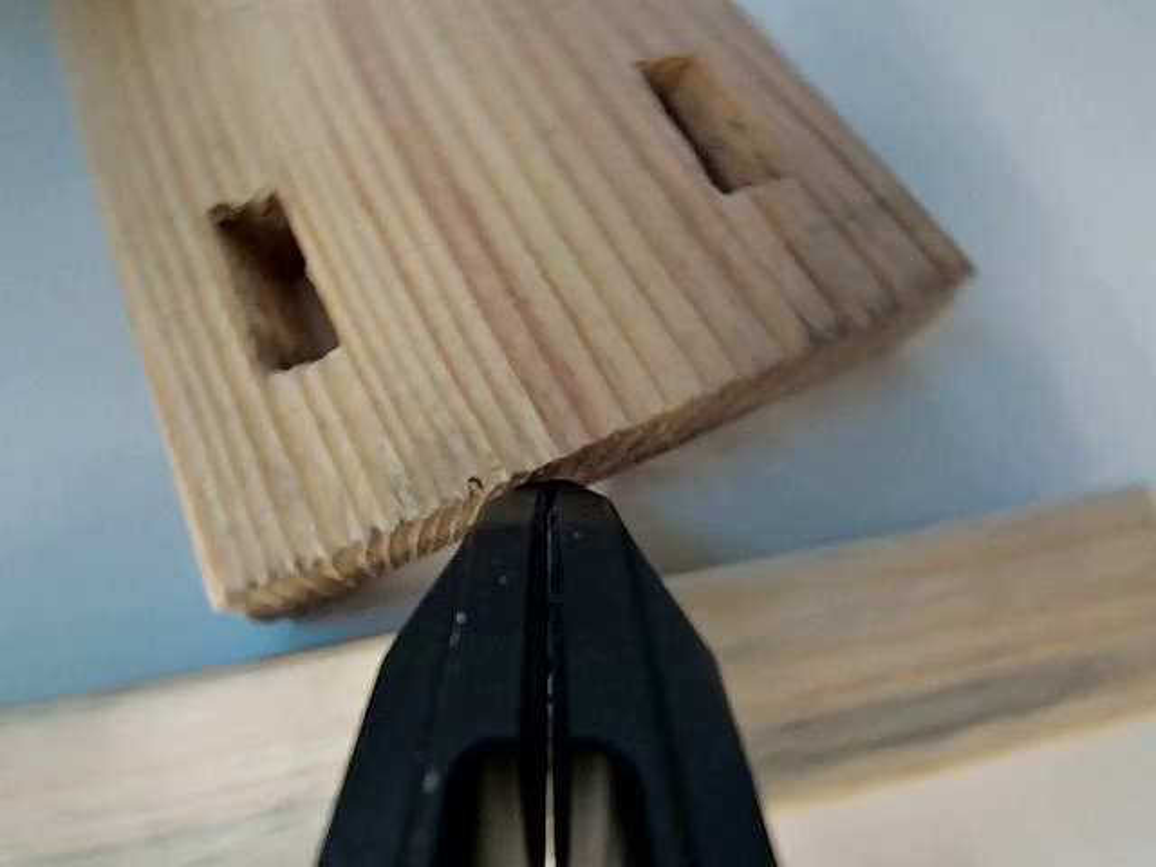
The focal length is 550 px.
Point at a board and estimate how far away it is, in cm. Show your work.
Pixel: (452, 251)
Endpoints: (131, 318), (840, 121)
Apparent size = √((840 - 131)² + (318 - 121)²) = 736 px
Real size ≈ 14.4 cm
Depth = focal length · real size / apparent size = 550 · 14.4 / 736 = 10.8 cm
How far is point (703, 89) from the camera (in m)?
0.118
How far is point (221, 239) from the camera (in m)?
0.108
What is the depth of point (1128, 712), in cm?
8.4
